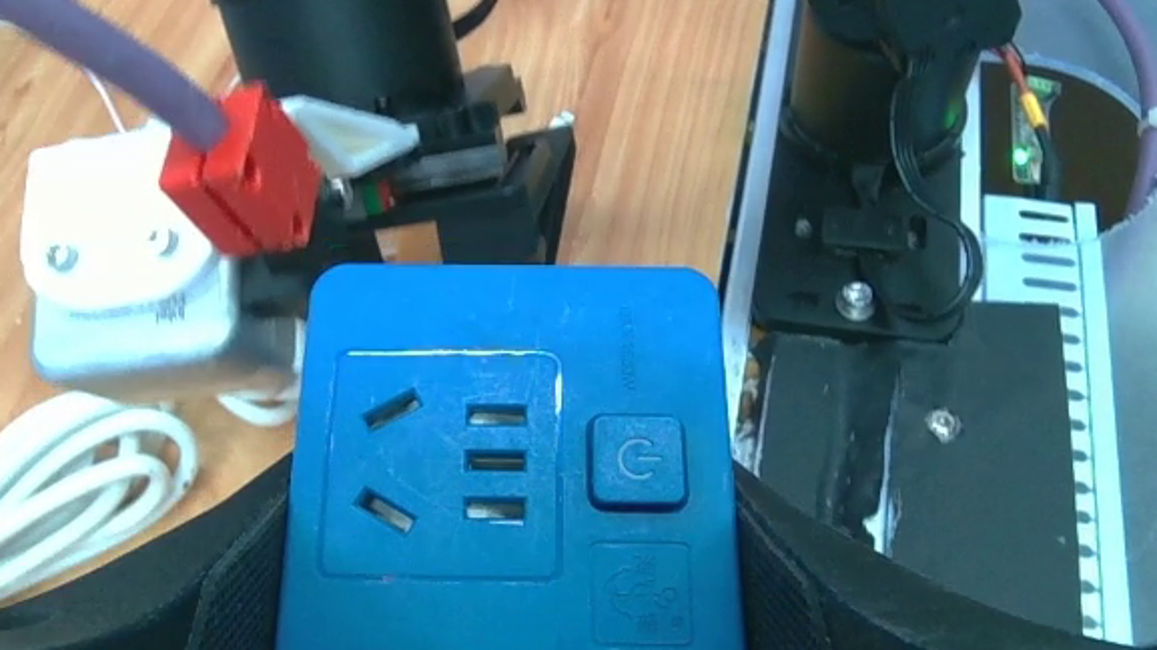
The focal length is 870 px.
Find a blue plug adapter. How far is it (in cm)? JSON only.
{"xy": [510, 560], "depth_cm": 10.9}
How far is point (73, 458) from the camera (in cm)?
28.0
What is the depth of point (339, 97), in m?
0.205
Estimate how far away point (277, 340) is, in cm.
15.9
